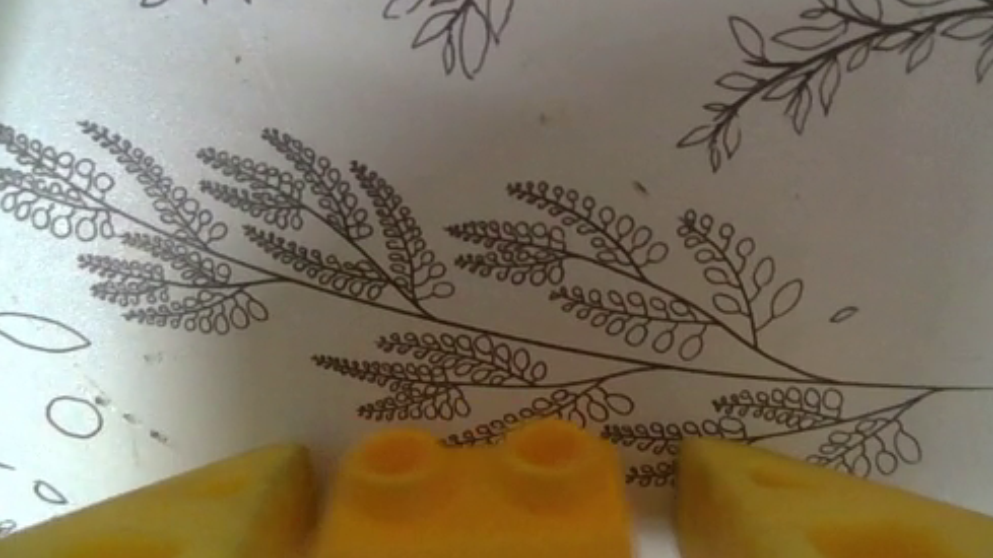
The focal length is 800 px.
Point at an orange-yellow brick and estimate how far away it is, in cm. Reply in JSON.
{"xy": [476, 544], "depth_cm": 7.3}
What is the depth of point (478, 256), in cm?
8.5
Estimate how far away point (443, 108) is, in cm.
8.0
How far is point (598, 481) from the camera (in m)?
0.079
